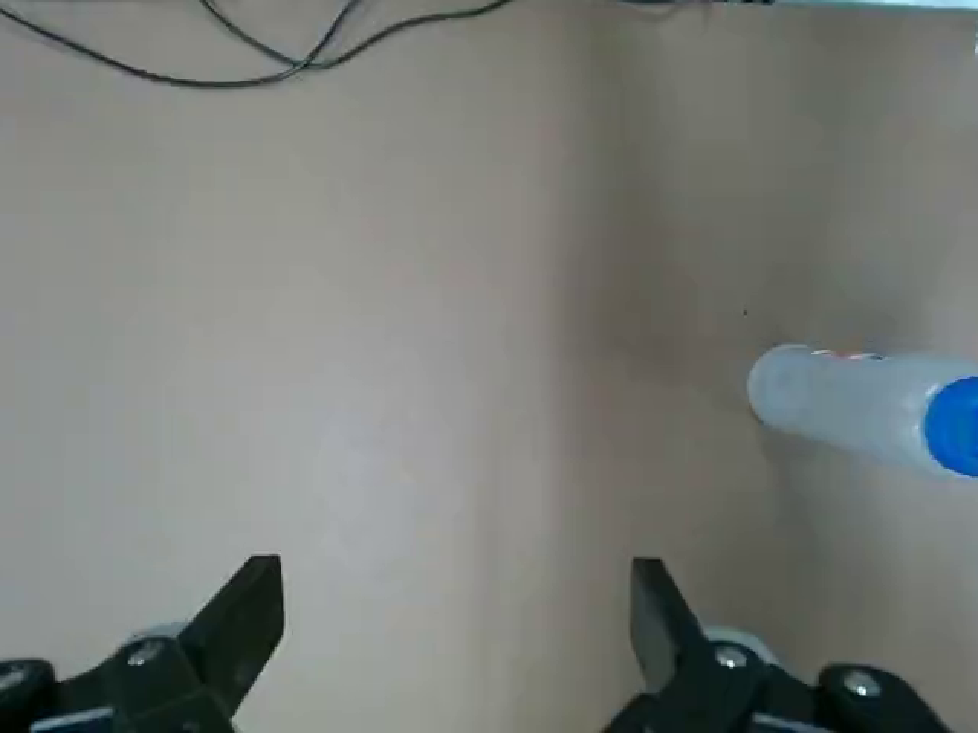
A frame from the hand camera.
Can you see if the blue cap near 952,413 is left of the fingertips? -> no
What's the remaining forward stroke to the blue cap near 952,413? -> The blue cap near 952,413 is 22.3 centimeters ahead.
